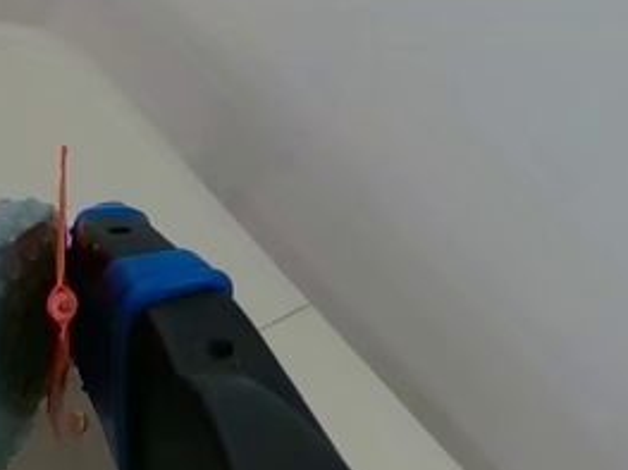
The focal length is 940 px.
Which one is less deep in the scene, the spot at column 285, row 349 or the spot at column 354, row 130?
The spot at column 285, row 349.

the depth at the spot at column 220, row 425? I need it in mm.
77 mm.

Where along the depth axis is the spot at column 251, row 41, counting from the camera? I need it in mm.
685 mm.

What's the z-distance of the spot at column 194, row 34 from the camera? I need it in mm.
713 mm.

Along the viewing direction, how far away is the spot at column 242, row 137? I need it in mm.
718 mm.

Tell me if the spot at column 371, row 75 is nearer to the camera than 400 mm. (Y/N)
N.

